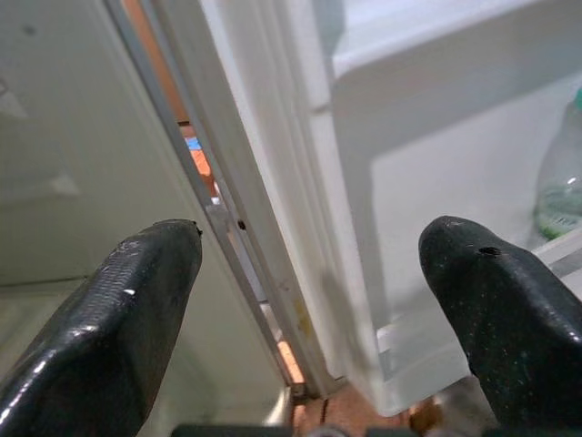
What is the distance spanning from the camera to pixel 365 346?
1.018 ft

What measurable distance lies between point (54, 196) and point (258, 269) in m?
0.186

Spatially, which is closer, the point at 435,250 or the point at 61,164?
the point at 435,250

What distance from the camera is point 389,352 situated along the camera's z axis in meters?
0.333

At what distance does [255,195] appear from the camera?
11.87 inches

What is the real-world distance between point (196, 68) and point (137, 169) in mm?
100

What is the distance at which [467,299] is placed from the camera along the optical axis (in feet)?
0.264

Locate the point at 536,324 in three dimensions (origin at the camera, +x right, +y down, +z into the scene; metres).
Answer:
(0.041, 0.018, 0.061)

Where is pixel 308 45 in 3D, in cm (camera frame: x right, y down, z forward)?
(0.7, -8.0, 17.0)

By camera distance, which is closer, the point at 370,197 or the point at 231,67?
the point at 231,67

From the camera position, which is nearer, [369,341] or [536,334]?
[536,334]

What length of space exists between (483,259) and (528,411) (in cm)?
2.8

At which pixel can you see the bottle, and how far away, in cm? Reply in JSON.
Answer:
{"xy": [563, 181], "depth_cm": 35.8}

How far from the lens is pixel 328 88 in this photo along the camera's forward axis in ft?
0.605

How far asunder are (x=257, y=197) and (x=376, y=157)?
0.100 meters

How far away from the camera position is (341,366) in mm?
441

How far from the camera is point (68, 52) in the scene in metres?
0.240

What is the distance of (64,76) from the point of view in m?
0.249
